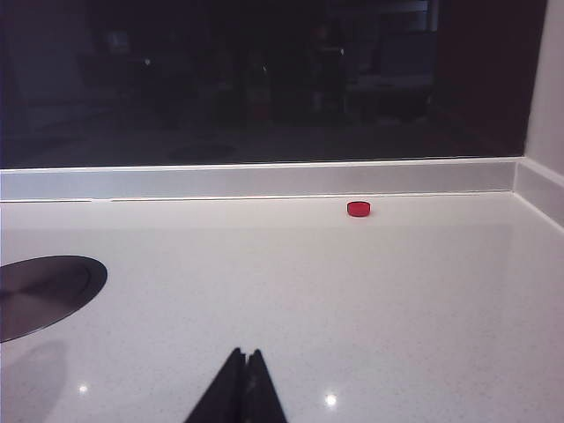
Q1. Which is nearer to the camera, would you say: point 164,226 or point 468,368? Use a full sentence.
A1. From the camera's viewpoint, the closer of point 164,226 and point 468,368 is point 468,368.

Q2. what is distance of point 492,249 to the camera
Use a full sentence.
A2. From the look of it, point 492,249 is 45.4 cm from the camera.

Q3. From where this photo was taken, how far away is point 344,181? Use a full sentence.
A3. In this image, the depth of point 344,181 is roughly 64.9 cm.

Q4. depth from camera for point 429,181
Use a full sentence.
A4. The range from the camera to point 429,181 is 64.1 cm.

